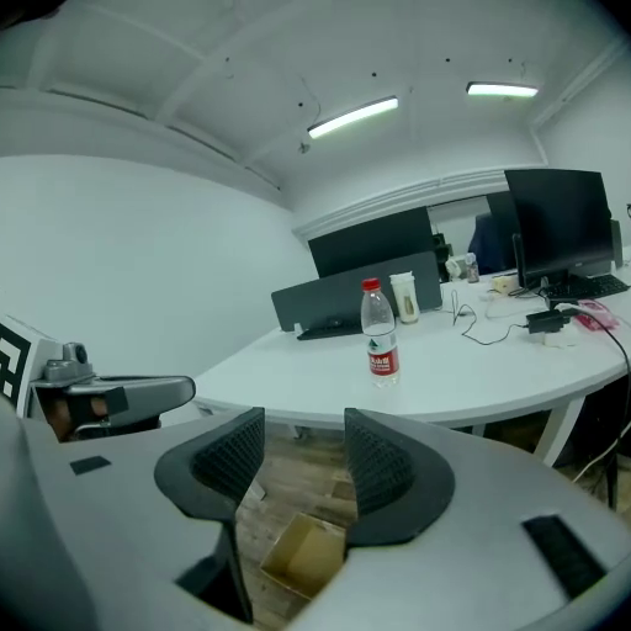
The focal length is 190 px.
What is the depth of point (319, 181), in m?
3.071
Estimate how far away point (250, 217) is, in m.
2.298
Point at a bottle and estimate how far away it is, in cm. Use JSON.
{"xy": [378, 325], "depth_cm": 33.5}
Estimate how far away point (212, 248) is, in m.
1.674
